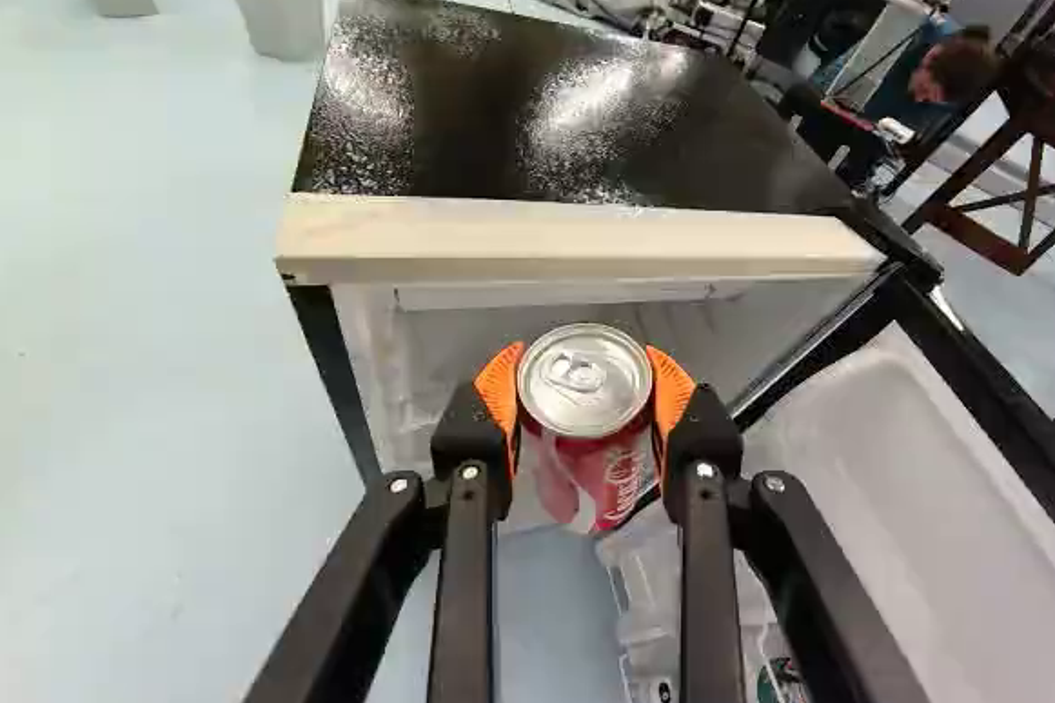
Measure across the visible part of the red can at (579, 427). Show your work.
Actual size ≈ 4.5 cm
Edge pixels: (526, 429), (648, 426)
Size in pixels = sqrt((648 - 526)^2 + (429 - 426)^2) = 122 px
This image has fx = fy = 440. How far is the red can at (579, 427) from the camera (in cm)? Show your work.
Distance from the camera = focal length * actual size / size in pixels = 440 * 4.5 / 122 = 16.2 cm
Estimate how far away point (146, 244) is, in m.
1.004
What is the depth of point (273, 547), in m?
0.705
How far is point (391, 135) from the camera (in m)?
0.293
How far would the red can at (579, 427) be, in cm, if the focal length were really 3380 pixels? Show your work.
Distance from the camera = focal length * actual size / size in pixels = 3380 * 4.5 / 122 = 124.7 cm
